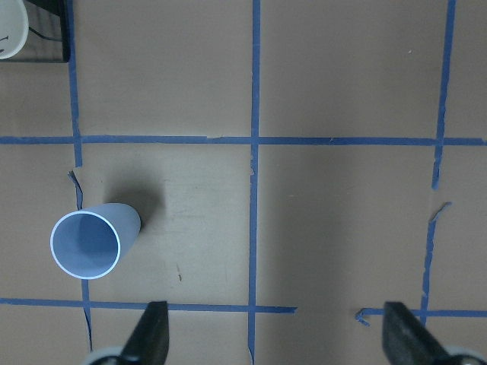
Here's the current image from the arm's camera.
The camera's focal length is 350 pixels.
distance from fingertips to the cup located at 92,237? Use a full sentence.
Measured from the fingertips, the cup located at 92,237 is 36.9 cm away.

